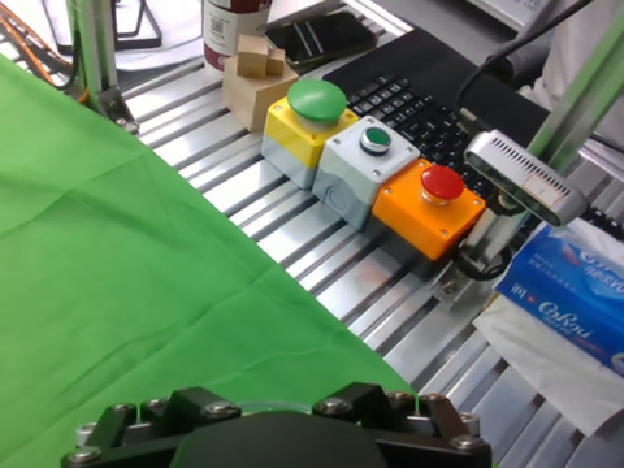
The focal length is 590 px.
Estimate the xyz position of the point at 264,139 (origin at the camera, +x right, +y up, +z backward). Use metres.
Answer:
(-0.050, 0.100, -0.619)

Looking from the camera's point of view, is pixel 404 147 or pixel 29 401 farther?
pixel 404 147

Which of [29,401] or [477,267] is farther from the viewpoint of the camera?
[477,267]

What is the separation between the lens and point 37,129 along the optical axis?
0.591 metres

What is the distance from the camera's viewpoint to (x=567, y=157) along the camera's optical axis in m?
0.446

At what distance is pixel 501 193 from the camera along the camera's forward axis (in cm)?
44.6

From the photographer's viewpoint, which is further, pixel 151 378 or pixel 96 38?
pixel 96 38

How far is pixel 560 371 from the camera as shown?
0.513 m

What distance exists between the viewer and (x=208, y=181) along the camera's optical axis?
23.63 inches

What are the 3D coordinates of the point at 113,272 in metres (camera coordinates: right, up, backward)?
(-0.173, -0.034, -0.508)

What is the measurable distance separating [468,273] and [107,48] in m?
0.411

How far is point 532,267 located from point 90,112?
45.6cm

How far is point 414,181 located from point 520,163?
0.155 metres

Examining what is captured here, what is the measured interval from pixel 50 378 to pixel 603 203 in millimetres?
614

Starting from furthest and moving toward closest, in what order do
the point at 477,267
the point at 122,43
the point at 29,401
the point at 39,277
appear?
1. the point at 122,43
2. the point at 477,267
3. the point at 39,277
4. the point at 29,401

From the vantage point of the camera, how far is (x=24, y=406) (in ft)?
1.394

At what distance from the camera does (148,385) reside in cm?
45.2

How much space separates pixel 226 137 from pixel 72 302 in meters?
0.255

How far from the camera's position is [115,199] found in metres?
0.553

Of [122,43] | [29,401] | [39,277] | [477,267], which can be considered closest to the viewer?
[29,401]

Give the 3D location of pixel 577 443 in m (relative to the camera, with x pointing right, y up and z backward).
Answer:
(0.219, -0.173, -0.499)

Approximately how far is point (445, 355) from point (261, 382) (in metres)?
0.168

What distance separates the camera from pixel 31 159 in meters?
0.565
